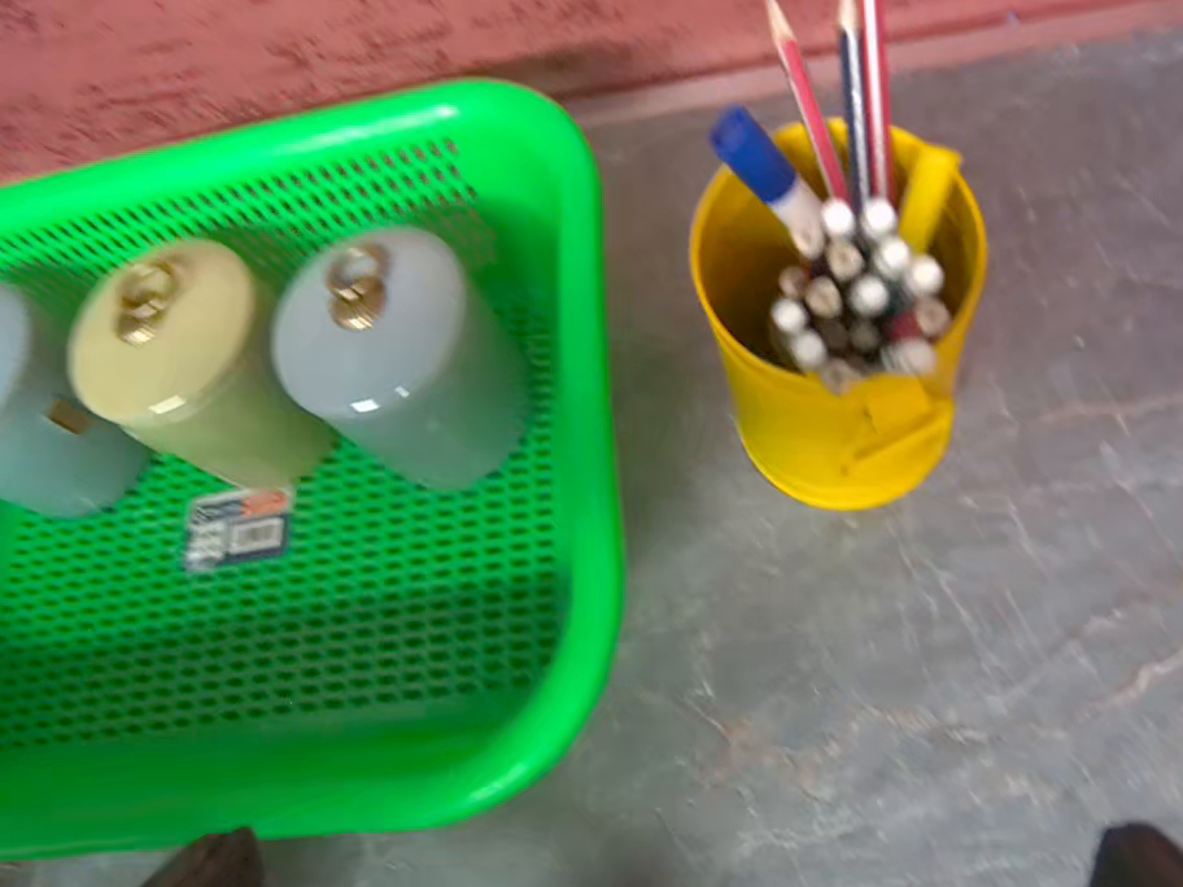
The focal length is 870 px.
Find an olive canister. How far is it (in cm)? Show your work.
Location: (169, 341)
Edge pixels: (137, 260), (235, 484)
Size in the image = sqrt((235 - 137)^2 + (484 - 260)^2) = 244 px
Physical size: about 9.9 cm
Depth = focal length * physical size / size in the image = 870 * 9.9 / 244 = 35.3 cm
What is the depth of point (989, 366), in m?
0.375
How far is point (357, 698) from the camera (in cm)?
36.8
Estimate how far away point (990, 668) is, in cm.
32.8
